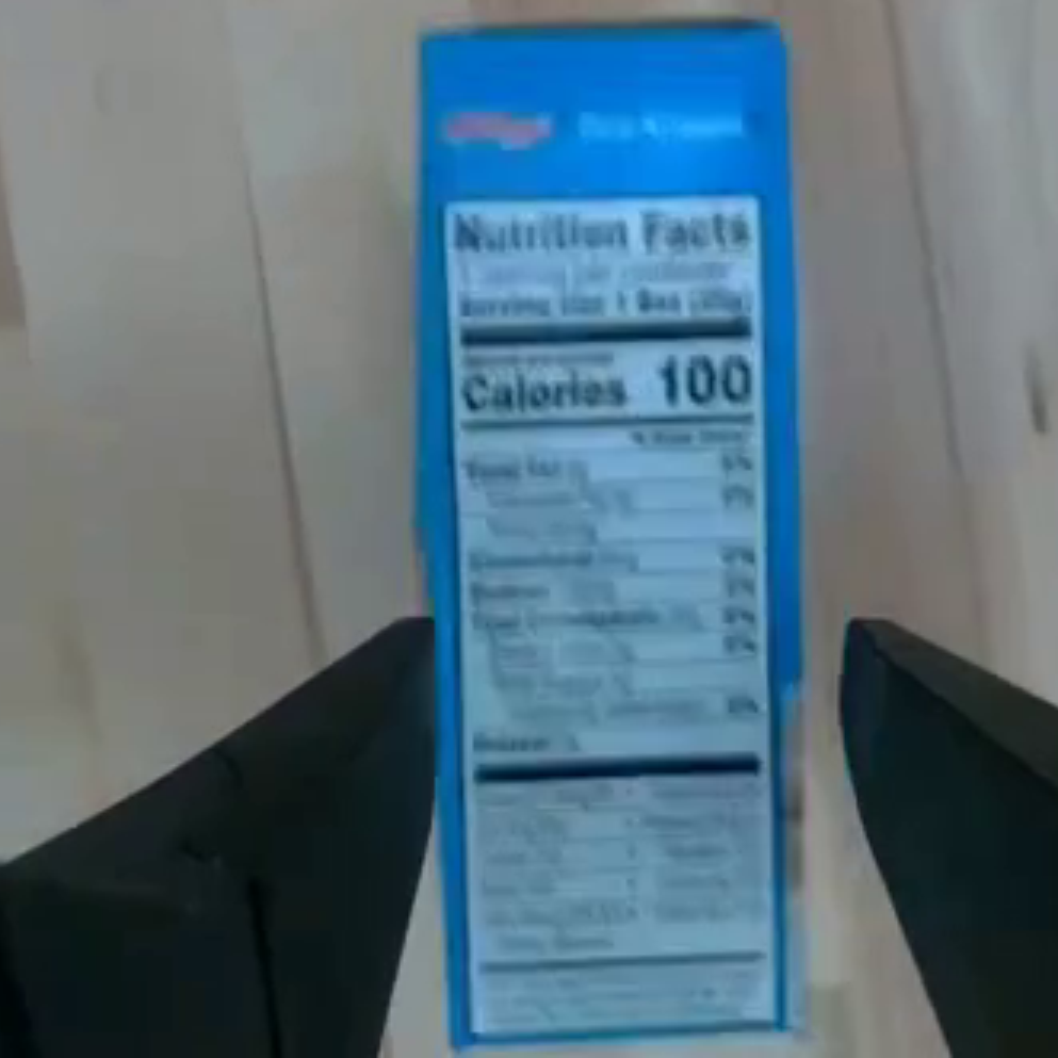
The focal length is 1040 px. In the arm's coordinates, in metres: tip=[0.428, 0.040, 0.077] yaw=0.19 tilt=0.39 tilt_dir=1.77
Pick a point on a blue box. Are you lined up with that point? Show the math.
Blue box: pixel (602, 516)
Going straight down, the gripper lands at: (637, 646)
Offset right in the image: about -0.004 m
Offset up in the image: about 0.016 m
Image right, in the arm's axes = (cos(yaw), sin(yaw)) = (cos(0.19), sin(0.19)) = (0.982, 0.189)
Image up, in the arm's axes = (-sin(yaw), cos(yaw)) = (-0.189, 0.982)
Move = offset right * image right + offset up * image up = -0.004 * (0.982, 0.189) + 0.016 * (-0.189, 0.982) = (-0.007, 0.015) m
Goal = tip + move = (0.428, 0.040) + (-0.007, 0.015) = (0.421, 0.055) m
Length of the move = sqrt((-0.007)^2 + 0.015^2) = 0.017 m
Lined up (within 0.02 m)? 0.017 < 0.02, so yes
